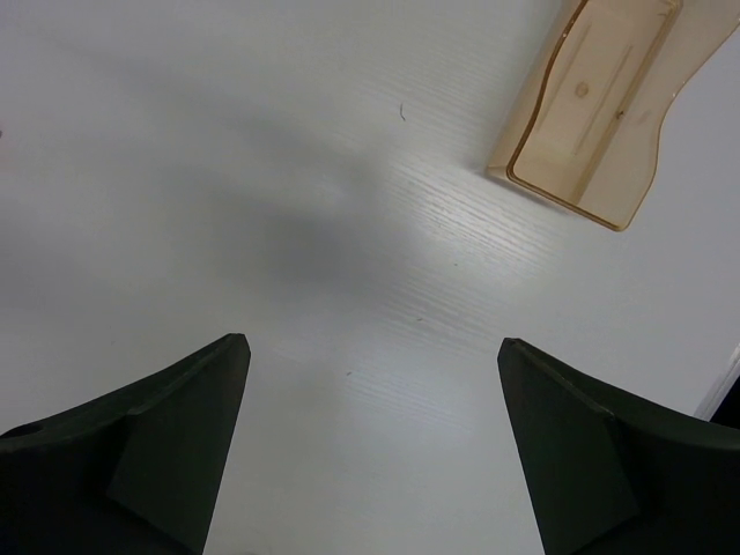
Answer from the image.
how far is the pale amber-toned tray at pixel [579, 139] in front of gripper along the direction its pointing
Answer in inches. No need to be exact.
8
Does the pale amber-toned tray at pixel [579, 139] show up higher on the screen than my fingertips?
yes
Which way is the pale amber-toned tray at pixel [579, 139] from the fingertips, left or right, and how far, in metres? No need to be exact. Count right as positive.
0.14
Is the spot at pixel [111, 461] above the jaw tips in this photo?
no
